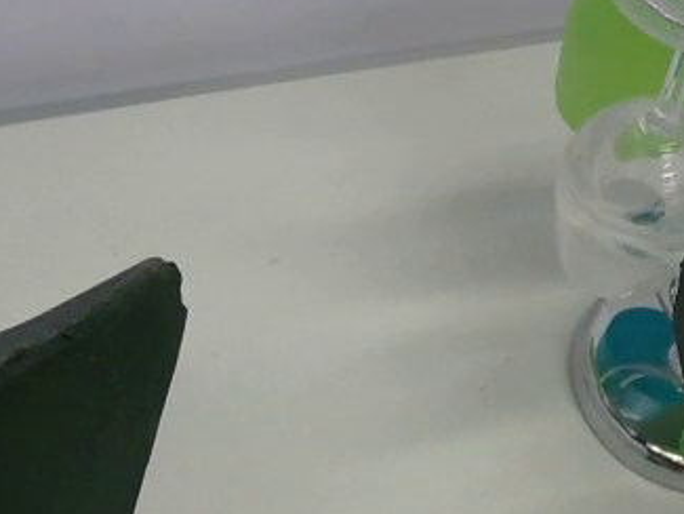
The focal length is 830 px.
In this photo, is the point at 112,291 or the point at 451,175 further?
the point at 451,175

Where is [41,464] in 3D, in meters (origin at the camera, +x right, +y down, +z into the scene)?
(-0.035, 0.024, 0.103)

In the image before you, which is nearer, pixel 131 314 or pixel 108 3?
pixel 131 314

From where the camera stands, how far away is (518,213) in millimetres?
601

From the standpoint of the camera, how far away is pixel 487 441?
50.4 centimetres

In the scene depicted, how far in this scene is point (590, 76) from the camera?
40.0 centimetres

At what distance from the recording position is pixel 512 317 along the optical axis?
55.2 centimetres

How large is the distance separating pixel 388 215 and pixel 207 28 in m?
0.220

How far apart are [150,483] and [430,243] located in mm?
238

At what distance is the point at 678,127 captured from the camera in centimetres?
31.0

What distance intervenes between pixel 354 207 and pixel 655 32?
0.389 meters

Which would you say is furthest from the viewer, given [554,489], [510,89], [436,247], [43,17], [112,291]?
[510,89]

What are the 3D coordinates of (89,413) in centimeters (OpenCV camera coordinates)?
(-3.3, 2.0, 11.5)

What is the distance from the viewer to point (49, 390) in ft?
0.343

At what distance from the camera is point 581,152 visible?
0.328 meters

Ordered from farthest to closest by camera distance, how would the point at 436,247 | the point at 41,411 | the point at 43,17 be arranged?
the point at 43,17 → the point at 436,247 → the point at 41,411

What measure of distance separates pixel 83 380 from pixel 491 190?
52.7 centimetres

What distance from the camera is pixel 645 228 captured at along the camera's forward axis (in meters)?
0.323

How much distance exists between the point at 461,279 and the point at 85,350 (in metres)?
0.472

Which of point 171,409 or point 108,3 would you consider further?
point 108,3

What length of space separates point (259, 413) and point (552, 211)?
254mm

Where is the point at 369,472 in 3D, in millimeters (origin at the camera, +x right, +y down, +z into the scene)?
(17, 125, 497)

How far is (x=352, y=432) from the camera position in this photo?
511 millimetres
